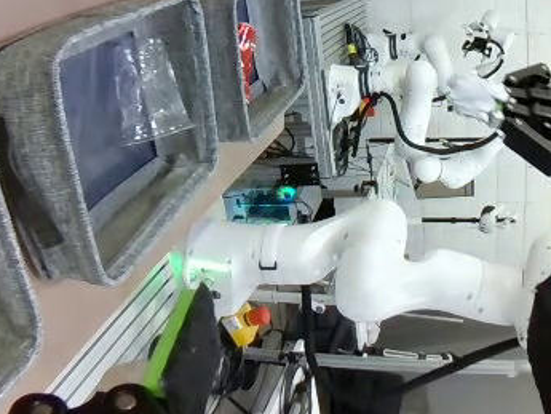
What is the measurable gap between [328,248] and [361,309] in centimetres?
12.9

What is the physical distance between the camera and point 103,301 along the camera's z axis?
0.619m

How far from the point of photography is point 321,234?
102.3cm

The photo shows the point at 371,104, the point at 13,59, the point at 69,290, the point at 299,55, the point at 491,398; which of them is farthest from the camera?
the point at 491,398

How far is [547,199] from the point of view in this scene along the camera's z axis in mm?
3571

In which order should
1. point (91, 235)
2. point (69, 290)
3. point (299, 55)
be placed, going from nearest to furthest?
point (91, 235)
point (69, 290)
point (299, 55)

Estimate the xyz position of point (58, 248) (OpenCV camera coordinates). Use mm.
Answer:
(-195, 40, 497)

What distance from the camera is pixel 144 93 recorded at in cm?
67.0

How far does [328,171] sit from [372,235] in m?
1.151

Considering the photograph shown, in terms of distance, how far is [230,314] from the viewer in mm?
1124

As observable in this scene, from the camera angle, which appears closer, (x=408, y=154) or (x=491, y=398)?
(x=408, y=154)

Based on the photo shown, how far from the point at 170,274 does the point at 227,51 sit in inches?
17.81

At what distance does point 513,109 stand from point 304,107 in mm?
1591

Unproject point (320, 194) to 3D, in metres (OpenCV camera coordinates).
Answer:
(0.204, -0.057, 2.656)

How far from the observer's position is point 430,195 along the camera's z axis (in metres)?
3.538

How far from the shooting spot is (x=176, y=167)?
713mm

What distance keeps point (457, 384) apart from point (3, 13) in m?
3.562

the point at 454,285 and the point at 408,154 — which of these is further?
the point at 408,154

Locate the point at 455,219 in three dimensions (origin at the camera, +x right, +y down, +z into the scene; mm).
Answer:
(1123, 92, 3510)

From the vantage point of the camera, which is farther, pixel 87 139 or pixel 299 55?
pixel 299 55

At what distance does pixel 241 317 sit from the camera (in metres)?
1.188

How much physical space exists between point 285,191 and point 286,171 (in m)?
0.420

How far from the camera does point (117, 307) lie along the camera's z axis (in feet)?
2.116
